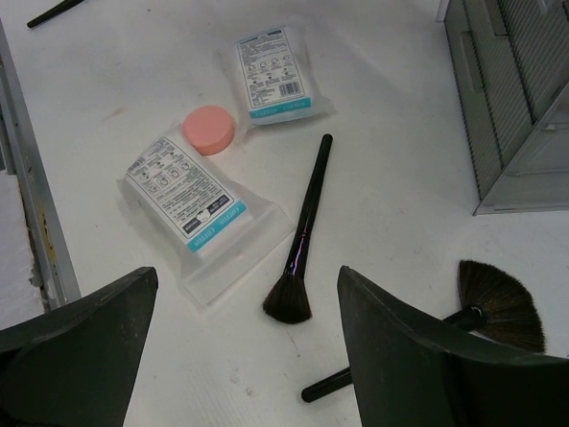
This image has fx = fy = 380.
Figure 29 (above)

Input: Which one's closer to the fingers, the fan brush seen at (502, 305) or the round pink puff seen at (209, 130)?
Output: Go with the fan brush.
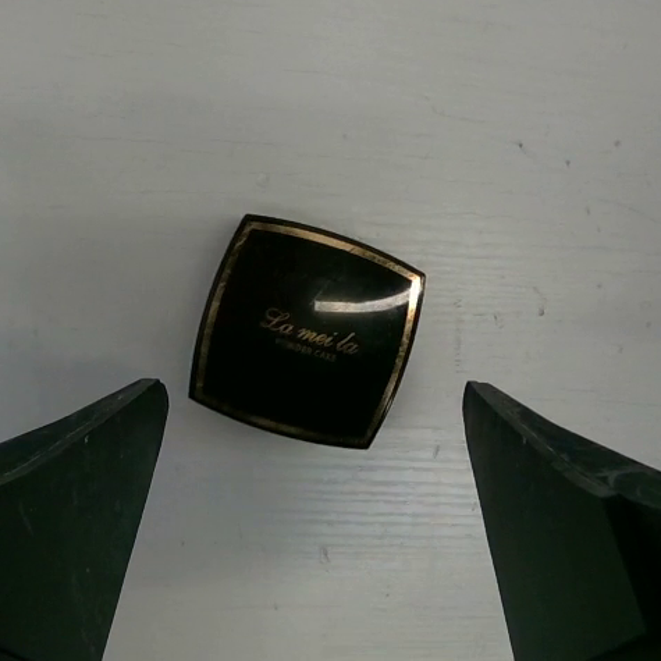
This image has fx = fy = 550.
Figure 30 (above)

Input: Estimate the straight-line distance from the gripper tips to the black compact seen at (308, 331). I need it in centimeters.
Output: Roughly 2.7 cm.
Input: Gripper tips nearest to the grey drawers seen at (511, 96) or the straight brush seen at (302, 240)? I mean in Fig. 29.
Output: Pretty sure it's the straight brush.
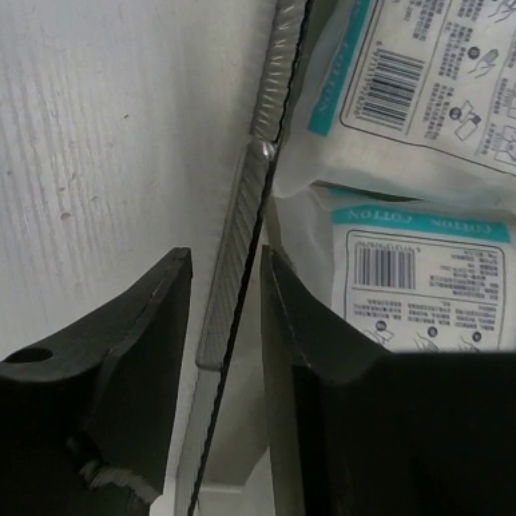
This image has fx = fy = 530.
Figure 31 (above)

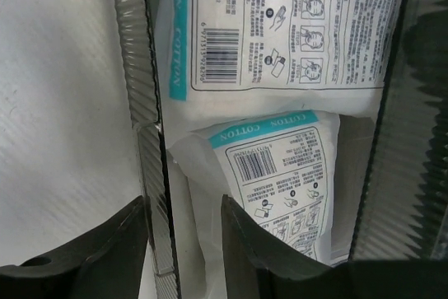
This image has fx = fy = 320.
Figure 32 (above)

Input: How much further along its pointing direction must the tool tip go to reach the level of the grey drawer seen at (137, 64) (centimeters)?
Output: 3.9 cm ahead.
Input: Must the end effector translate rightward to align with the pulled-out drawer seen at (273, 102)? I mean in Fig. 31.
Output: Yes
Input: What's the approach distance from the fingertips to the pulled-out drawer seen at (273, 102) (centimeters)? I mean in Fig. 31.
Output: 5.8 cm or so.
